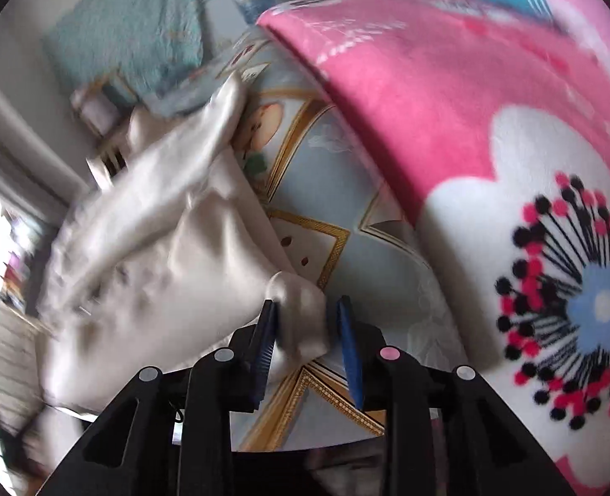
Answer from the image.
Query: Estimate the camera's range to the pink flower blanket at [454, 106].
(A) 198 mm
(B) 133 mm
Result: B
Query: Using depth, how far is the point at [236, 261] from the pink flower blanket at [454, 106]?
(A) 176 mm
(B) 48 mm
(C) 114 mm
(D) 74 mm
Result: A
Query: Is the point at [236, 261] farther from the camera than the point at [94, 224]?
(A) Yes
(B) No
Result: B
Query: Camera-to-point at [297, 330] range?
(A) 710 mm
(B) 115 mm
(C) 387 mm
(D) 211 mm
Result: B
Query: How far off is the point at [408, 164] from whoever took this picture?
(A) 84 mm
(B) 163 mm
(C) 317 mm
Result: B
